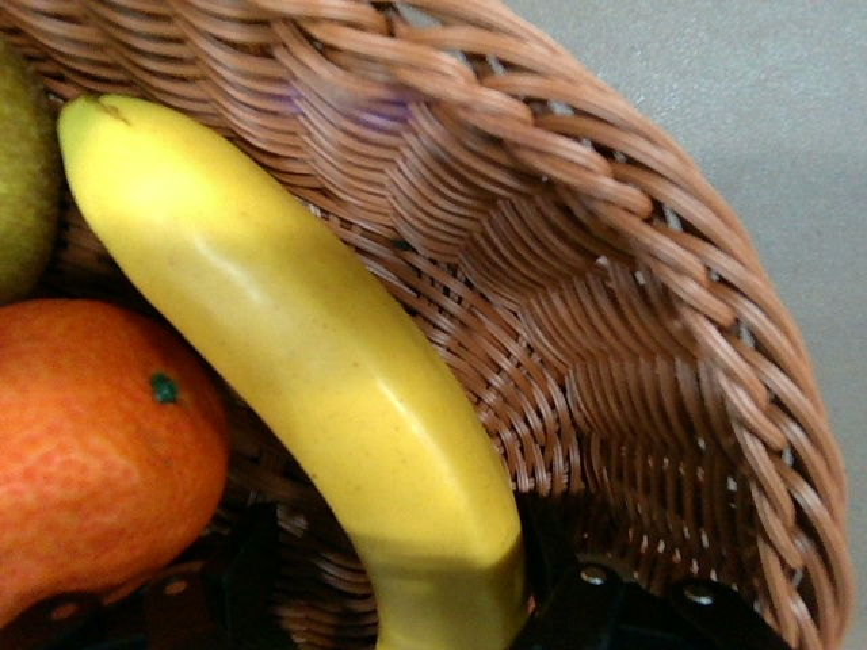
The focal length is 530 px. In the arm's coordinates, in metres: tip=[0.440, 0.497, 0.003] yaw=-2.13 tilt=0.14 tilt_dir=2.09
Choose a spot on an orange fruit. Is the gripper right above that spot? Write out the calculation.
Orange fruit: pixel (94, 448)
Going straight down, the gripper lands at: (402, 517)
Gap right in the image ≈ -0.051 m
Gap up in the image ≈ 0.051 m
Image right, in the arm's axes = (cos(yaw), sin(yaw)) = (cos(-2.13), sin(-2.13)) = (-0.531, -0.848)
Image up, in the arm's axes = (-sin(yaw), cos(yaw)) = (0.848, -0.531)
Move = gap right * image right + gap up * image up = -0.051 * (-0.531, -0.848) + 0.051 * (0.848, -0.531) = (0.070, 0.016) m
Target = tip + move = (0.440, 0.497) + (0.070, 0.016) = (0.510, 0.513) m
Distance to move = sqrt(0.070^2 + 0.016^2) = 0.072 m
Lined up (within 0.02 m)? 0.072 >= 0.02, so no
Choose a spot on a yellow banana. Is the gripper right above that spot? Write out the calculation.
Yellow banana: pixel (310, 352)
Going straight down, the gripper lands at: (402, 517)
Gap right in the image ≈ -0.010 m
Gap up in the image ≈ 0.067 m
Image right, in the arm's axes = (cos(yaw), sin(yaw)) = (cos(-2.13), sin(-2.13)) = (-0.531, -0.848)
Image up, in the arm's axes = (-sin(yaw), cos(yaw)) = (0.848, -0.531)
Move = gap right * image right + gap up * image up = -0.010 * (-0.531, -0.848) + 0.067 * (0.848, -0.531) = (0.062, -0.027) m
Target = tip + move = (0.440, 0.497) + (0.062, -0.027) = (0.502, 0.470) m
Distance to move = sqrt(0.062^2 + (-0.027)^2) = 0.068 m
Lined up (within 0.02 m)? 0.068 >= 0.02, so no
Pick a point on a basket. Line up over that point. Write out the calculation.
Basket: pixel (637, 310)
Going straight down, the gripper lands at: (402, 517)
Gap right in the image ≈ 0.057 m
Gap up in the image ≈ 0.073 m
Image right, in the arm's axes = (cos(yaw), sin(yaw)) = (cos(-2.13), sin(-2.13)) = (-0.531, -0.848)
Image up, in the arm's axes = (-sin(yaw), cos(yaw)) = (0.848, -0.531)
Move = gap right * image right + gap up * image up = 0.057 * (-0.531, -0.848) + 0.073 * (0.848, -0.531) = (0.032, -0.087) m
Target = tip + move = (0.440, 0.497) + (0.032, -0.087) = (0.472, 0.410) m
Distance to move = sqrt(0.032^2 + (-0.087)^2) = 0.093 m
Lined up to begin with (within 0.02 m)? 0.093 >= 0.02, so no
